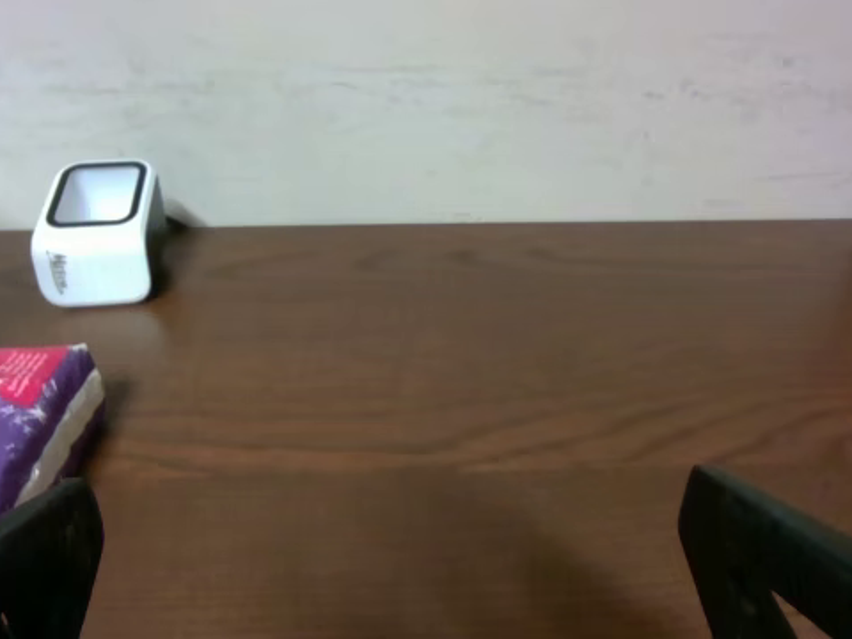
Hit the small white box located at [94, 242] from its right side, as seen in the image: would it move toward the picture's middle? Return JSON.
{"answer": "no"}
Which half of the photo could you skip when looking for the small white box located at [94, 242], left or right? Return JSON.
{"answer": "right"}
